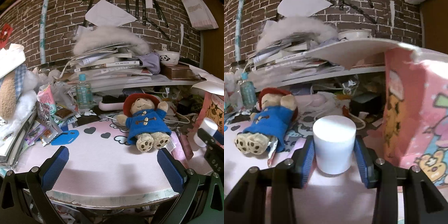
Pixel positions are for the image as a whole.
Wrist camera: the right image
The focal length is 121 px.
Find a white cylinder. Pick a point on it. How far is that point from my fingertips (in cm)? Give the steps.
Where the fingertips would meet: at (335, 140), depth ≈ 12.9 cm
White cylinder: at (333, 143), depth ≈ 9.0 cm
Ahead = object depth - fingertip depth = 9.0 - 12.9 = -3.9 cm
Right of the fingertips ≈ -0.1 cm
Down from the fingertips ≈ -0.9 cm
Straight-line distance = sqrt(ahead^2 + right^2 + down^2) = sqrt((-3.9)^2 + (-0.1)^2 + (-0.9)^2) = 4.0 cm
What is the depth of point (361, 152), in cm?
8.6
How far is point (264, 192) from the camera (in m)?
0.056
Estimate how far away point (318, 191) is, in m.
0.111
